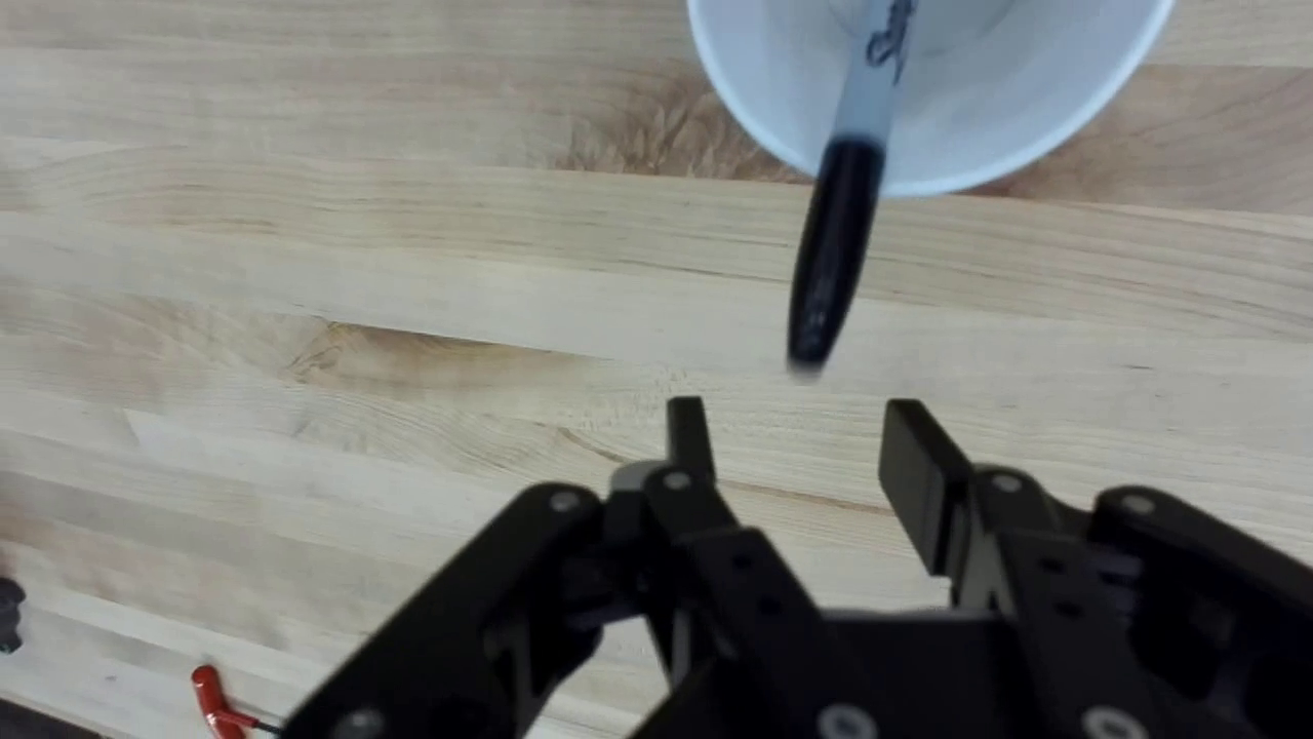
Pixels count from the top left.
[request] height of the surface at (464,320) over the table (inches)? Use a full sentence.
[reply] Measured up from the table, the surface at (464,320) is at 0.0 inches.
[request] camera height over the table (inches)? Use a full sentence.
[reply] The camera is 10.8 inches above the table.
